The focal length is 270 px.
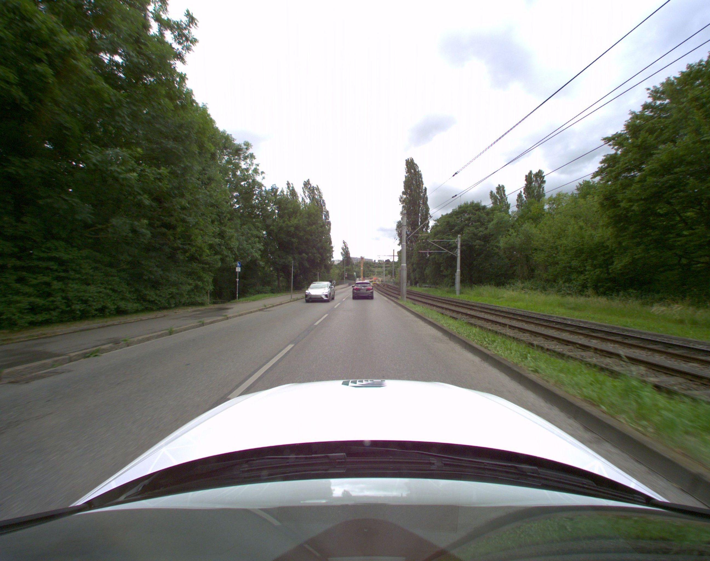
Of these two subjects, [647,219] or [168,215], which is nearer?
[168,215]

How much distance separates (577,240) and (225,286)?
108 ft

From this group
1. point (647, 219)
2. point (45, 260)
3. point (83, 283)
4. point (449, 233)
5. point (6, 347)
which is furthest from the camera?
point (449, 233)

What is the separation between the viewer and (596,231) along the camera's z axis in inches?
868

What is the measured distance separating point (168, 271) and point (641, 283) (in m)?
29.4

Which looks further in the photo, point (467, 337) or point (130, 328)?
point (130, 328)

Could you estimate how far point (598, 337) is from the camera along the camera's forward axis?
386 inches

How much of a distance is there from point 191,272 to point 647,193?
75.3 feet

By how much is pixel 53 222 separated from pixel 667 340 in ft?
67.0

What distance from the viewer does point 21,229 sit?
685 centimetres

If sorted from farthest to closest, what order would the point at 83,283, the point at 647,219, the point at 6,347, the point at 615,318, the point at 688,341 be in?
the point at 647,219, the point at 615,318, the point at 688,341, the point at 83,283, the point at 6,347

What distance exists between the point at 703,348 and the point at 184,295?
19211mm

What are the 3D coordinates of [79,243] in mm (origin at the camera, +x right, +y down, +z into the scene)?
(-8869, -1109, 8406)

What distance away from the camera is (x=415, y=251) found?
180 ft

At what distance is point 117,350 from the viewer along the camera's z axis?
6152 mm

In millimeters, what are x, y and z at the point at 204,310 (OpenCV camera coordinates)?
(-7402, 1483, 12622)

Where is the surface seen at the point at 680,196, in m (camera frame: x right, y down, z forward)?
(15.38, -3.89, 12.75)

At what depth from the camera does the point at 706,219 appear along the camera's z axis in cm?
1242

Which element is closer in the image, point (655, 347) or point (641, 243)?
point (655, 347)

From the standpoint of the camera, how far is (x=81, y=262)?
822 centimetres

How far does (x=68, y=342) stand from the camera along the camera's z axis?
617 cm

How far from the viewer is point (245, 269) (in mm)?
33166

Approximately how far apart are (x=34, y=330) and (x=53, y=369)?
374 cm
